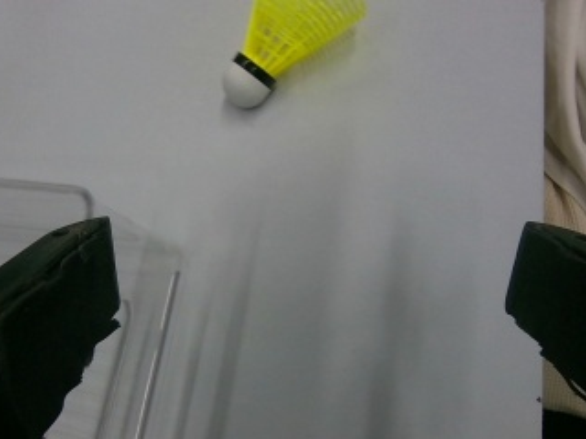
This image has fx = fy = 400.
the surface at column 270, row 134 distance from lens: 8.8 in
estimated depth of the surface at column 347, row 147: 8.4 in
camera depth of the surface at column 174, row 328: 7.9 in
